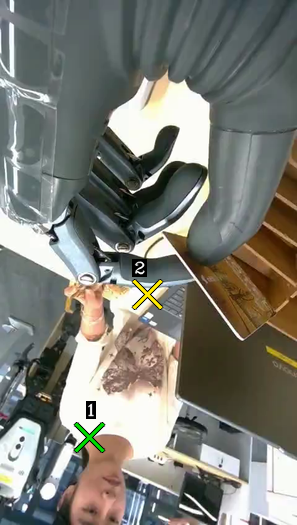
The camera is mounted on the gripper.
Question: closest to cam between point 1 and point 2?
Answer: point 2

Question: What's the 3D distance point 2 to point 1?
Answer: 0.511 m

